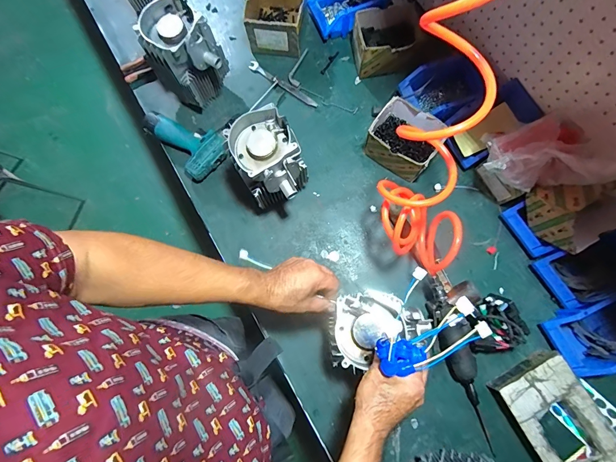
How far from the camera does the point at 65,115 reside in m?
1.633

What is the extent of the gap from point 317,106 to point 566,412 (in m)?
0.842

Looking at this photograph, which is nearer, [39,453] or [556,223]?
[39,453]

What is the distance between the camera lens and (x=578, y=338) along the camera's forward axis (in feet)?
2.241

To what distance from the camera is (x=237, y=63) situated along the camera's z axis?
2.839 feet

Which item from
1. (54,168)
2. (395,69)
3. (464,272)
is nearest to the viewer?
(464,272)

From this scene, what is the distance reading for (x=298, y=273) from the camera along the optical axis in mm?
503

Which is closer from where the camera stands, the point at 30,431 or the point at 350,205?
the point at 30,431

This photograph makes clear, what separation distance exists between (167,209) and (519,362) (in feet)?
4.743

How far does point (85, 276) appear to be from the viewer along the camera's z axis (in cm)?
33.8

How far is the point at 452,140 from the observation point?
0.723 m

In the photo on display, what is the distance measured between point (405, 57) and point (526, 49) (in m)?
0.241

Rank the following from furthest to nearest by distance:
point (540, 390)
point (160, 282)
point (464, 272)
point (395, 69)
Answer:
point (395, 69), point (464, 272), point (540, 390), point (160, 282)

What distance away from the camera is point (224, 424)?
12.80 inches

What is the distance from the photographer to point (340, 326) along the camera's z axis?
1.775 ft

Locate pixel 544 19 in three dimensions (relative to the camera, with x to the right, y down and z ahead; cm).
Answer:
(43.7, -39.2, 61.4)

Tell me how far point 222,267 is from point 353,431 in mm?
271

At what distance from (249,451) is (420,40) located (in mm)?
832

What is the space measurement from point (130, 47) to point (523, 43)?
3.149 ft

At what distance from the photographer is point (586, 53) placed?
1.911 ft

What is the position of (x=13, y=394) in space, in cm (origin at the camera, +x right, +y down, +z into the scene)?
(-16.0, 8.8, 18.0)

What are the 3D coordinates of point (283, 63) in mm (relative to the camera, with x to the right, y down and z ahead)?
(-62, -426, 847)

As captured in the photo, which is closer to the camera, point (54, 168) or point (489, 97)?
point (489, 97)
